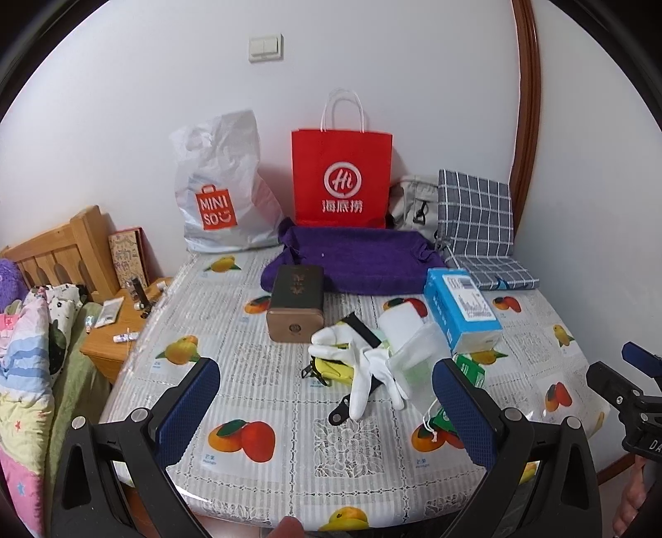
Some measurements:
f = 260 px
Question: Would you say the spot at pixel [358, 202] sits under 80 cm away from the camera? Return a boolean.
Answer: true

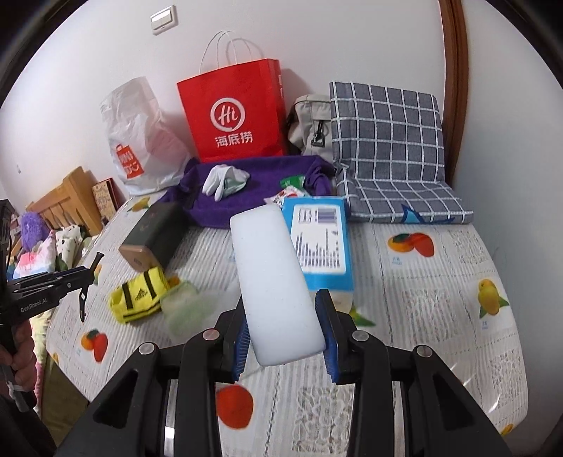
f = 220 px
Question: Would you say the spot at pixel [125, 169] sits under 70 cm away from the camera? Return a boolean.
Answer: true

